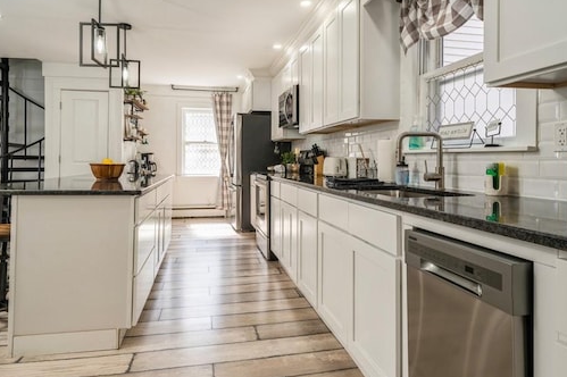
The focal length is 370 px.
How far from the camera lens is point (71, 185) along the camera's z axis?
2363mm

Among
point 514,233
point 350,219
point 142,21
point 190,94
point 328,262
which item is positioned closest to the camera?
point 514,233

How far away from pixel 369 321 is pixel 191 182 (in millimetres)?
5980

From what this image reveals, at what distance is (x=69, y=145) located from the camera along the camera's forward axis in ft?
18.7

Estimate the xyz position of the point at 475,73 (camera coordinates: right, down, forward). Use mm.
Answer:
(1042, -626, 2024)

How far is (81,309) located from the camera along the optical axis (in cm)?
210

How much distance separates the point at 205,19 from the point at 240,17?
38cm

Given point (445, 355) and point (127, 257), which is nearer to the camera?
point (445, 355)

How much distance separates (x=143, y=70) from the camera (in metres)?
5.89

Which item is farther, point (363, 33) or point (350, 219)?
point (363, 33)

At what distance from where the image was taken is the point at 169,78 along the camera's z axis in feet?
21.2

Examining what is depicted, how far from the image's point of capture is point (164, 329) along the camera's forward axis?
93.5 inches

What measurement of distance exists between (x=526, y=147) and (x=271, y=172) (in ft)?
11.9

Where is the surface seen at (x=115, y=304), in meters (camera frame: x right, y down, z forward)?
(-0.96, 0.66, 2.13)

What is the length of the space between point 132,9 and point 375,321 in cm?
348

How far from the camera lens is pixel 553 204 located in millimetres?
1322

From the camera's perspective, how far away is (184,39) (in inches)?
172

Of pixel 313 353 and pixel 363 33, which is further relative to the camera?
pixel 363 33

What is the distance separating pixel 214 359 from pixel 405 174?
155cm

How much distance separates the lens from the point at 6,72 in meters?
5.48

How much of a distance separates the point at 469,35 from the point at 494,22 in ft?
2.82

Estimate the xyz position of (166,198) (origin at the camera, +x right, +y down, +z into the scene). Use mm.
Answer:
(-1266, 103, 4032)

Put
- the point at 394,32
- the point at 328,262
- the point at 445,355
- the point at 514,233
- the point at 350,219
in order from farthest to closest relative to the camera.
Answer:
the point at 394,32, the point at 328,262, the point at 350,219, the point at 445,355, the point at 514,233
